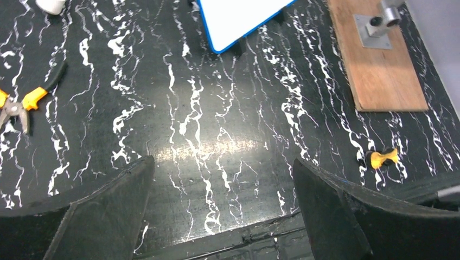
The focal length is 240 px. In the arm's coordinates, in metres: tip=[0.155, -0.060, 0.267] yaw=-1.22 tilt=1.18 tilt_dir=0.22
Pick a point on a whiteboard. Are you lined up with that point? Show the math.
Whiteboard: at (234, 17)
Going straight down, the gripper lands at: (177, 185)
Offset right in the picture ≈ 0.082 m
Offset up in the picture ≈ 0.311 m
Picture right, in the arm's axes = (cos(yaw), sin(yaw)) = (cos(-1.22), sin(-1.22)) = (0.344, -0.939)
Picture up, in the arm's axes = (-sin(yaw), cos(yaw)) = (0.939, 0.344)
Move = offset right × picture right + offset up × picture up = 0.082 × (0.344, -0.939) + 0.311 × (0.939, 0.344) = (0.320, 0.030) m
Goal = tip + move = (0.155, -0.060) + (0.320, 0.030) = (0.475, -0.030) m
Distance to move = √(0.320² + 0.030²) = 0.321 m
Lined up (within 0.02 m)? 0.321 ≥ 0.02, so no
